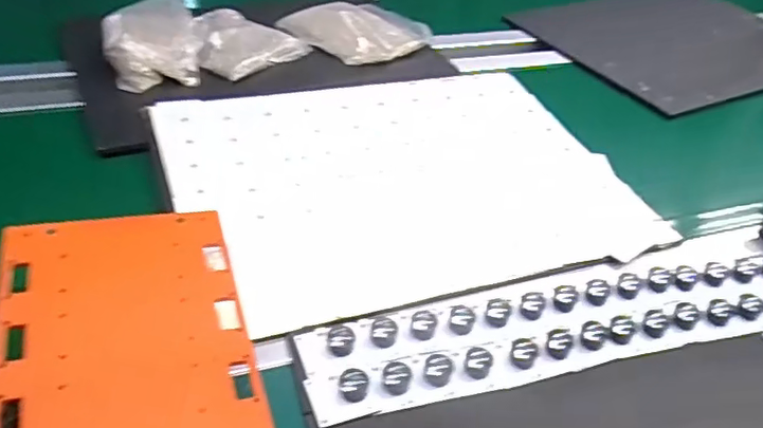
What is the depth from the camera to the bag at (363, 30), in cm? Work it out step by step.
Edges: (274, 26), (430, 43)
Physical size across the view ≈ 23.0 cm
Size in pixels = √((430 − 274)² + (43 − 26)²) = 157 px
Focal length ≈ 630 px
Depth = focal length × physical size ÷ size in pixels = 630 × 23.0 ÷ 157 = 92.3 cm
